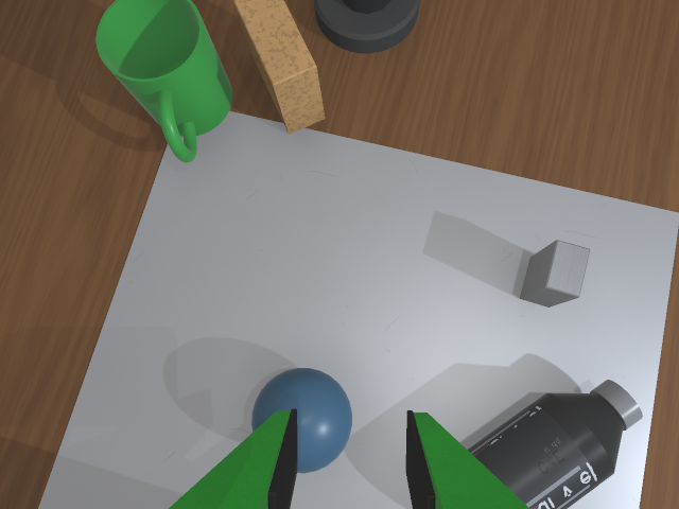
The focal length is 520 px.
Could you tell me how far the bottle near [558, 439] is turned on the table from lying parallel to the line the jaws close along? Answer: 34 degrees.
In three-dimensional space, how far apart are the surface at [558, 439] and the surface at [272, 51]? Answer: 12.2in.
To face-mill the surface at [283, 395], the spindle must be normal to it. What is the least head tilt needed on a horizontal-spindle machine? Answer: 55 degrees.
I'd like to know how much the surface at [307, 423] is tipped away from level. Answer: 11 degrees.
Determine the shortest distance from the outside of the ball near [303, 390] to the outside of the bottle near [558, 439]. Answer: 2.5in.
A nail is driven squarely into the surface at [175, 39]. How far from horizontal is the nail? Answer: 1 degree.
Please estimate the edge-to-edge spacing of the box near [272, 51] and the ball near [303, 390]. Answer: 7.4in.
